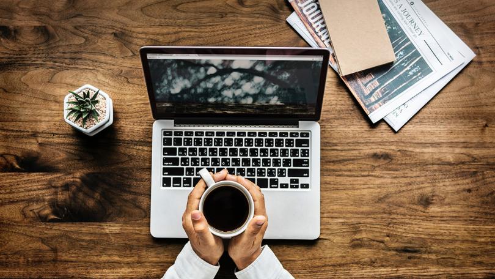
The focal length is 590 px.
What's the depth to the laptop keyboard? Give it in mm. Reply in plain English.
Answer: 1067mm from the camera.
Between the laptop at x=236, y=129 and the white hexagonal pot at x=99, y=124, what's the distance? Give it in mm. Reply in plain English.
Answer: Close to 245mm.
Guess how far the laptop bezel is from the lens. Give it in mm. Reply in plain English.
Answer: Looks like 965mm.
